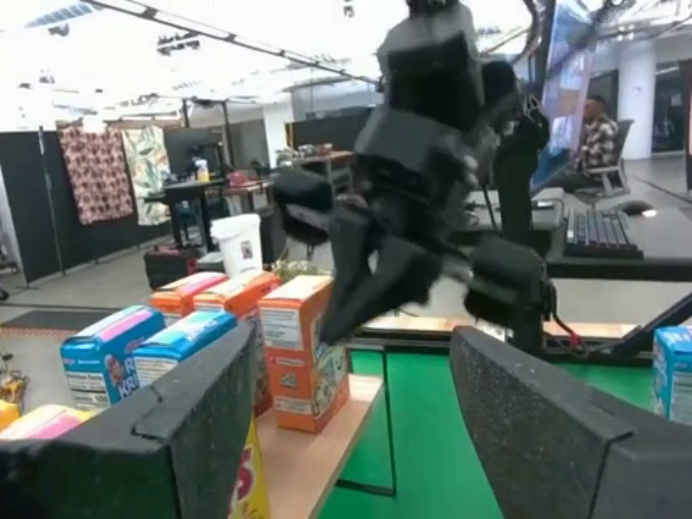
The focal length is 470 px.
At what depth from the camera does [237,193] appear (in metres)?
4.833

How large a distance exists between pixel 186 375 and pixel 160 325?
32.7cm

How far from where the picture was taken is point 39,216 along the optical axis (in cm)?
460.8

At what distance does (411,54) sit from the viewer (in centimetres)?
29.6

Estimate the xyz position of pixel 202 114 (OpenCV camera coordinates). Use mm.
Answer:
(-1574, -1586, 5020)

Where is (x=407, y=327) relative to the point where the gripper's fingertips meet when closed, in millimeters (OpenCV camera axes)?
(117, 116, 828)

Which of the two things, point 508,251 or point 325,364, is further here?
point 325,364

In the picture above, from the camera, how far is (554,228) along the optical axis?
117.2 cm

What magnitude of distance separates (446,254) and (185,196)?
439.2 centimetres

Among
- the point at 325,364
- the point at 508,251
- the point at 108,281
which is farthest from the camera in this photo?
the point at 108,281

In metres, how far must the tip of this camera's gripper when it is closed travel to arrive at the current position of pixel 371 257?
0.201

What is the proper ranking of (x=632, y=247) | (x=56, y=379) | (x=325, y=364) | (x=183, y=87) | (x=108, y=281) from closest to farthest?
(x=325, y=364), (x=632, y=247), (x=56, y=379), (x=108, y=281), (x=183, y=87)

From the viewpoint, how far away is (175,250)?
4164mm

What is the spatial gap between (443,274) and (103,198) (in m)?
5.579

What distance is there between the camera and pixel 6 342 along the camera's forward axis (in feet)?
10.926

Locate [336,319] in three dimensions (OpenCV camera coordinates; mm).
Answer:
(-6, 36, 281)

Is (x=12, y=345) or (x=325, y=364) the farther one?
(x=12, y=345)

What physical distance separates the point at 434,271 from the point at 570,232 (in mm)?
1065

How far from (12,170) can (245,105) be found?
2423 millimetres

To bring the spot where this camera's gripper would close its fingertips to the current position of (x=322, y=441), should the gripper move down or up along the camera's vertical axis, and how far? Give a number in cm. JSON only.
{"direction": "down", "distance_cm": 13.2}

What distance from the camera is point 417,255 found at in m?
0.282

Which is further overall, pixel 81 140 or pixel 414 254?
pixel 81 140

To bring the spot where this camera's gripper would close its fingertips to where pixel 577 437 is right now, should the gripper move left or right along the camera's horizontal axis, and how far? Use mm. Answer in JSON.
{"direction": "right", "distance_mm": 29}

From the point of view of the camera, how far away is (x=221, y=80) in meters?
4.925

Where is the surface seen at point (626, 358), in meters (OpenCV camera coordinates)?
(0.434, 0.154, 0.752)

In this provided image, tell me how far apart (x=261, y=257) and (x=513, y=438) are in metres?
4.429

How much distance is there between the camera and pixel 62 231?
4.819 m
